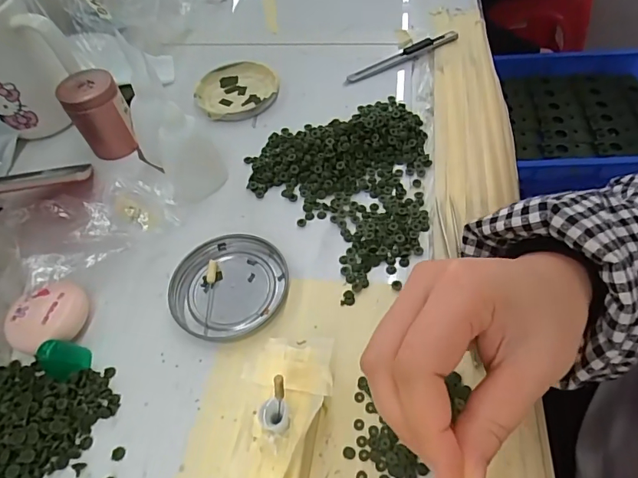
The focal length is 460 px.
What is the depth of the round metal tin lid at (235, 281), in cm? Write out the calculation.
Edge pixels: (167, 289), (288, 289)
True size ≈ 8.3 cm
Size in the image = 288 − 167 = 121 px
Distance = focal length × true size / size in the image = 460 × 8.3 / 121 = 31.6 cm
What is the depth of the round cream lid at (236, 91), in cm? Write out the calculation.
Edge pixels: (194, 91), (278, 91)
True size ≈ 8.2 cm
Size in the image = 278 − 194 = 84 px
Distance = focal length × true size / size in the image = 460 × 8.2 / 84 = 44.9 cm
